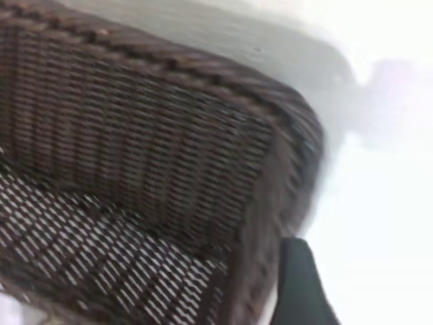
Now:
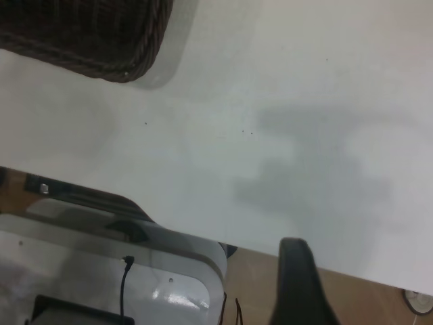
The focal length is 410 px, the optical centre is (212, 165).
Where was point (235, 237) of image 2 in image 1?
out of view
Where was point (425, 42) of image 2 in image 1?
out of view
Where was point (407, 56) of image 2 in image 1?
out of view
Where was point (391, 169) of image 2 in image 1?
out of view
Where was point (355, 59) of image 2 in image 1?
out of view
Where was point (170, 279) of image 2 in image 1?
out of view
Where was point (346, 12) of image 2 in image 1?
out of view
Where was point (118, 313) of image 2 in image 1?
out of view
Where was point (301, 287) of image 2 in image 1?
on the gripper
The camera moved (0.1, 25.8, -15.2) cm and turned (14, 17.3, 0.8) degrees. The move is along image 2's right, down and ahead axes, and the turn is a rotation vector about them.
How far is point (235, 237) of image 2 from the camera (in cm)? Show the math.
Match in image 1: out of view, so can't triangulate
Depth by eye ≈ 46.1 cm
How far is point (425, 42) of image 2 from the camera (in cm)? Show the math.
Match in image 1: out of view, so can't triangulate
Depth by eye ≈ 42.4 cm
